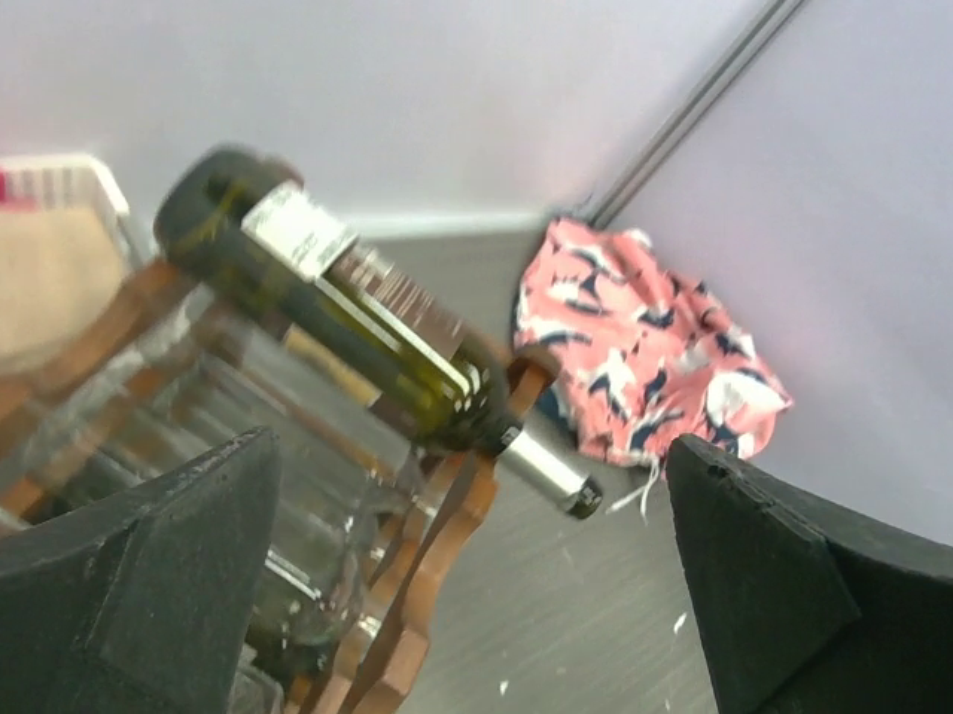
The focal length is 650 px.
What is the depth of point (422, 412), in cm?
35.1
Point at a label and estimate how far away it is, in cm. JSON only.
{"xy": [291, 226], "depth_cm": 32.4}
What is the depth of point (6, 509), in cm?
33.3
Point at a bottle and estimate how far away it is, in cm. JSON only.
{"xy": [247, 237], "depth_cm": 31.7}
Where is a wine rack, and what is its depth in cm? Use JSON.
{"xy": [362, 684], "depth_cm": 29.6}
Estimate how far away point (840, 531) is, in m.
0.083
